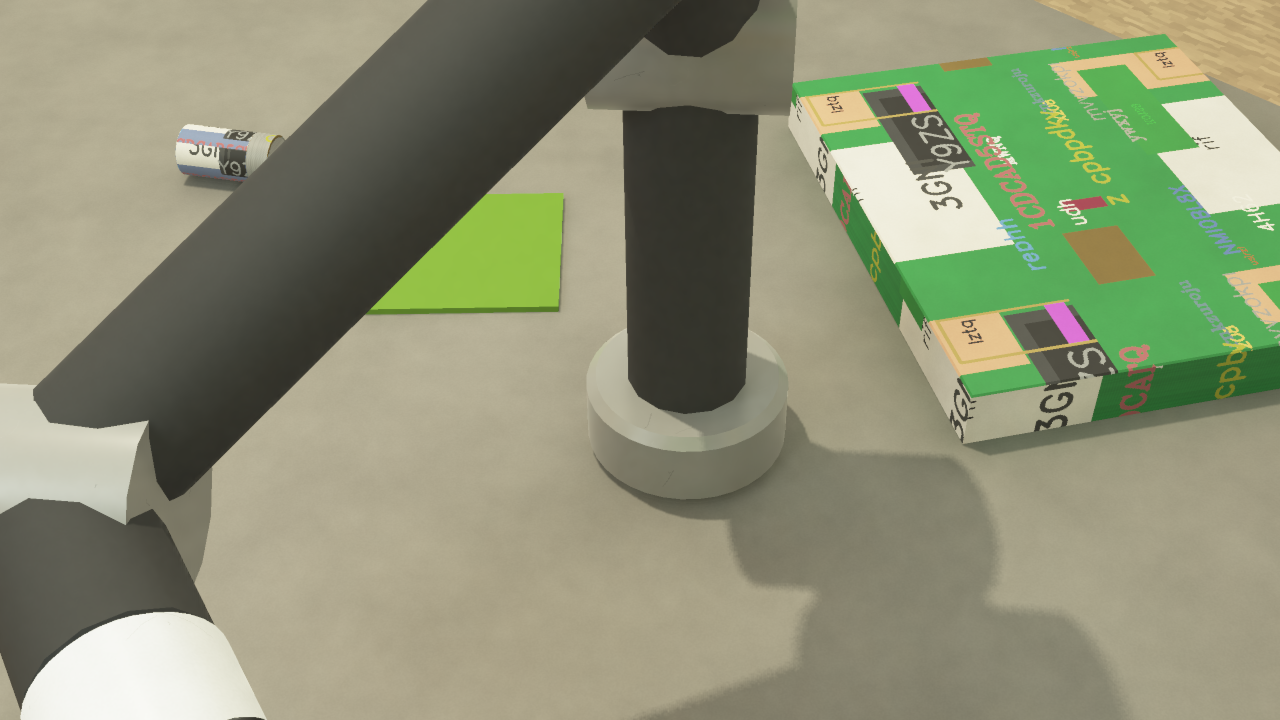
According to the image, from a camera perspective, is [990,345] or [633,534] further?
[990,345]

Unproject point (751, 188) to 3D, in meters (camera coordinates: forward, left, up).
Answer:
(0.541, -0.040, 0.062)

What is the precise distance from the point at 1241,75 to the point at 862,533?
1.872m

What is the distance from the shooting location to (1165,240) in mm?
687

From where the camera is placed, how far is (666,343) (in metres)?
0.574

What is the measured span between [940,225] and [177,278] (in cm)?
40.0

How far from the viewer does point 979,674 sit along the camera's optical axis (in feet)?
1.783

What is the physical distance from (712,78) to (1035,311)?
0.761 ft

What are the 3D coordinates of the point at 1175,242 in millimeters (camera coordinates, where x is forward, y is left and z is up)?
(686, -244, 53)

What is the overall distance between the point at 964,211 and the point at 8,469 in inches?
18.07

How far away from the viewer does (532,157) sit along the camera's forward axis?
79.2 centimetres

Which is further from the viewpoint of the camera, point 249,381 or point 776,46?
point 776,46

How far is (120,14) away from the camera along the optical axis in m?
0.910

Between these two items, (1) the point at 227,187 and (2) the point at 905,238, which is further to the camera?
(1) the point at 227,187

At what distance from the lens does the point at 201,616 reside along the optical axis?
1.211 ft

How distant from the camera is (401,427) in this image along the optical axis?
0.642 meters

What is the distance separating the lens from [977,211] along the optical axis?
70.5 centimetres
